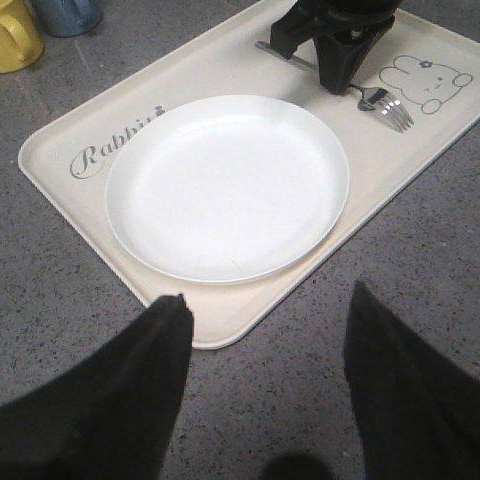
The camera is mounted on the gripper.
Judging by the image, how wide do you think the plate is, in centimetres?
18.1 cm.
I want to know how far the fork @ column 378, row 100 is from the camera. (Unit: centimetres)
43.0 cm.
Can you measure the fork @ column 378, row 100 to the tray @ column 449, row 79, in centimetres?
7.4 cm.
